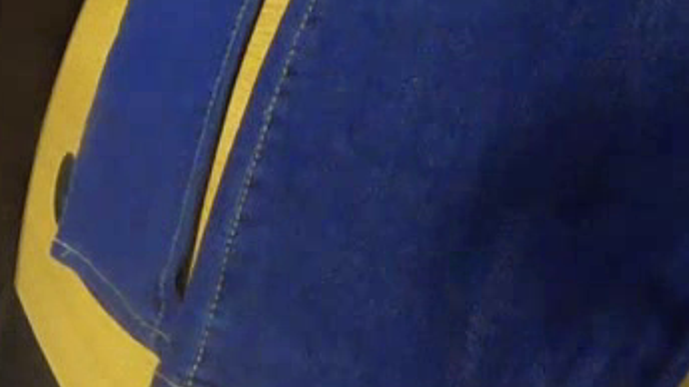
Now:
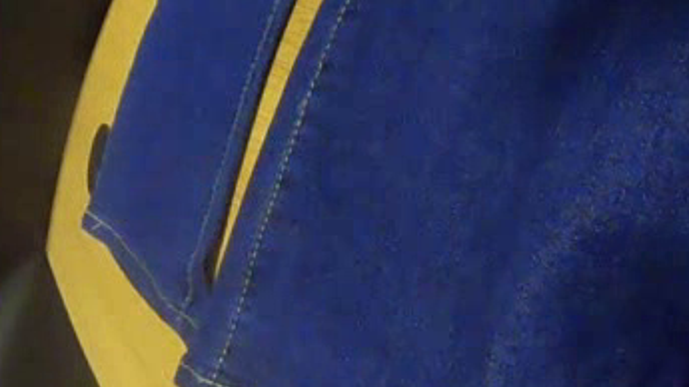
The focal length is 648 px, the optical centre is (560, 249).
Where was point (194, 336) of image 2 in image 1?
[167, 348]
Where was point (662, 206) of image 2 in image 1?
[626, 169]
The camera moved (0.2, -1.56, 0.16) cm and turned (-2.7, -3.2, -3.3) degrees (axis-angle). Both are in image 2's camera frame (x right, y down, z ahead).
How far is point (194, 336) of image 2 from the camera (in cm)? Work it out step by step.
Match in image 1: (167, 348)
Lens distortion: too large to triangulate
Estimated depth ≈ 25.6 cm
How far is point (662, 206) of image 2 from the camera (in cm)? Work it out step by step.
Match in image 1: (626, 169)
Lens distortion: too large to triangulate
Estimated depth ≈ 14.4 cm
